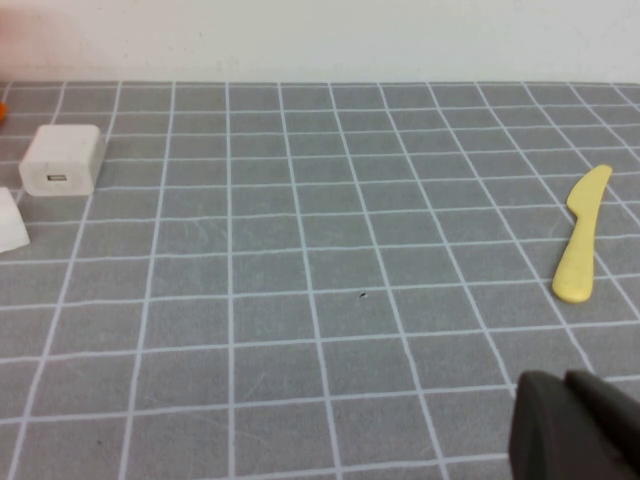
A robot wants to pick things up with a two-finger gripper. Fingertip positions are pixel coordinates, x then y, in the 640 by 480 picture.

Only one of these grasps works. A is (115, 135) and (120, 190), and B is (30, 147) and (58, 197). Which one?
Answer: B

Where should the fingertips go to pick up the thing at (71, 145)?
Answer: [[18, 192], [107, 141]]

